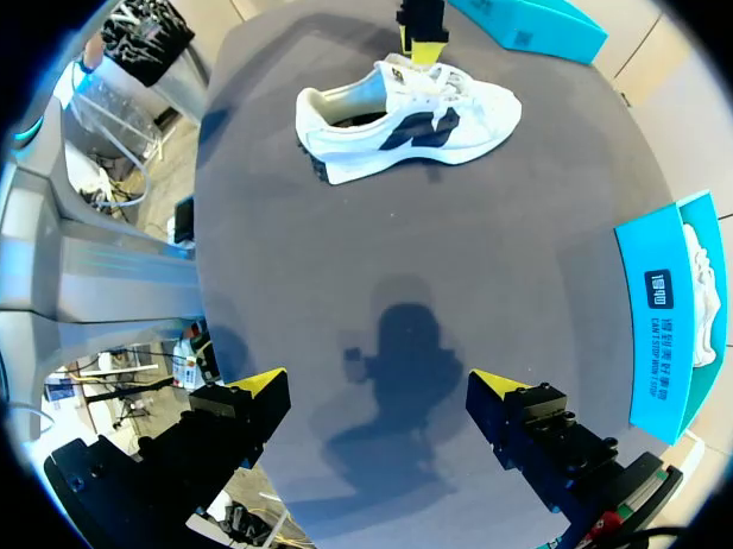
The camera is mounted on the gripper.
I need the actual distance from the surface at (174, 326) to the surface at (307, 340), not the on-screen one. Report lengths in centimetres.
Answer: The real-world distance between the surface at (174, 326) and the surface at (307, 340) is approximately 60.7 cm.
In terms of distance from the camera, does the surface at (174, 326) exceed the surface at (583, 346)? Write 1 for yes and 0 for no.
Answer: 1
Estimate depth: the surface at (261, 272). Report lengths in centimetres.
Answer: The distance from the camera to the surface at (261, 272) is 31.1 cm.
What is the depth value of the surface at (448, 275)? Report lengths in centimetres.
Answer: The surface at (448, 275) has a depth from the camera of 27.6 cm.
